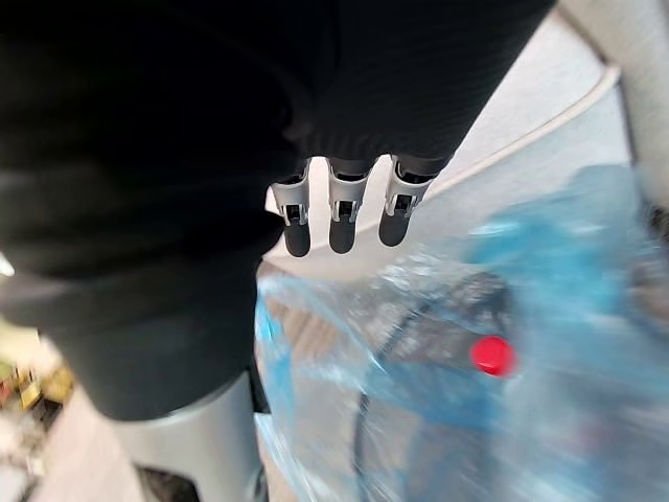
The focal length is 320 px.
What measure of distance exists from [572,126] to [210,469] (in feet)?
0.951

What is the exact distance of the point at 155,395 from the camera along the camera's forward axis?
0.062m

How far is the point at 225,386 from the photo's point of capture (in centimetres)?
6.7

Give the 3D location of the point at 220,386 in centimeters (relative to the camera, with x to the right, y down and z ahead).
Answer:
(-2.2, 2.6, 6.6)

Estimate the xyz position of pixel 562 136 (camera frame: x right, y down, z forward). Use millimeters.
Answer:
(174, -93, 231)

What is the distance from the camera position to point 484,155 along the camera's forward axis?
0.252 metres

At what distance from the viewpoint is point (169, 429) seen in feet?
0.213

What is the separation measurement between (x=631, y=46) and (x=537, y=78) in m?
0.059

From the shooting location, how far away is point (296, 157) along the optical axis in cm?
6.0

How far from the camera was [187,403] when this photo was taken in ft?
0.210

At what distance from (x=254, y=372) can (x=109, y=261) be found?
41mm

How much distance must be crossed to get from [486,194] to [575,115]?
0.079 meters

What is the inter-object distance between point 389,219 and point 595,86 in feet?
0.554

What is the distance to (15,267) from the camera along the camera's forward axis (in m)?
0.048

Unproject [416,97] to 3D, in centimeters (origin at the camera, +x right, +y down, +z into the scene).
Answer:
(1.6, -3.0, 5.7)

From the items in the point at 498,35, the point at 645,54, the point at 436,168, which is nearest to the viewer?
the point at 498,35

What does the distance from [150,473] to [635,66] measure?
32.2cm

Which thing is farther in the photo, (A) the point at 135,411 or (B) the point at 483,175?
(B) the point at 483,175

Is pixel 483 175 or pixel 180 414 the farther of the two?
pixel 483 175

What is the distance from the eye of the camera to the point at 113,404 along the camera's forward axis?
6.2 cm

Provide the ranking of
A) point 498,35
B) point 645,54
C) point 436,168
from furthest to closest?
point 645,54 > point 436,168 > point 498,35

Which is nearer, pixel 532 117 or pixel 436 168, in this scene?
pixel 436 168

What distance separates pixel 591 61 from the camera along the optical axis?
18.9cm
